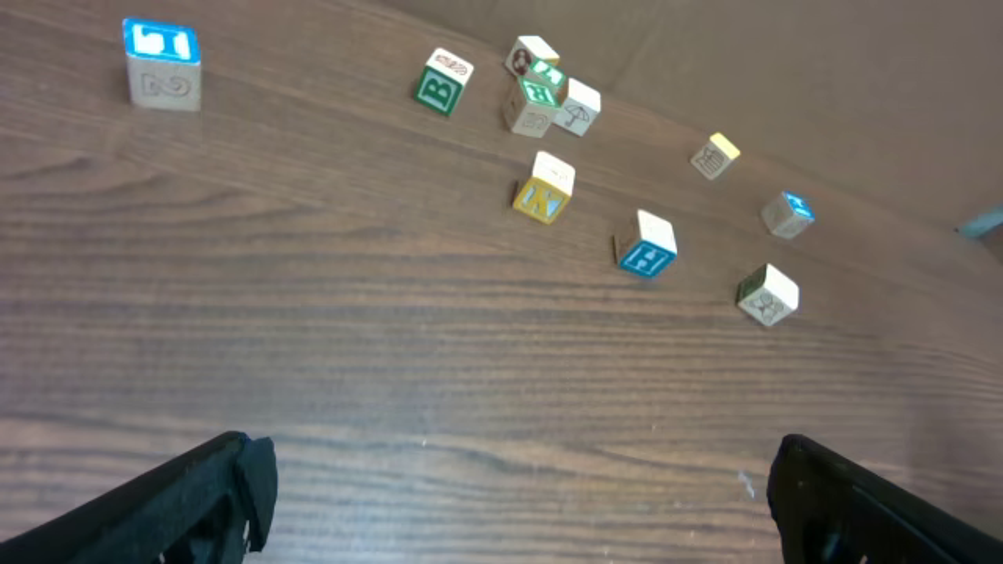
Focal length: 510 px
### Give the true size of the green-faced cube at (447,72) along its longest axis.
~1.6 inches

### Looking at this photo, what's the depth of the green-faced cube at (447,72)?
~13.9 inches

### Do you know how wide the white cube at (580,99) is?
~1.4 inches

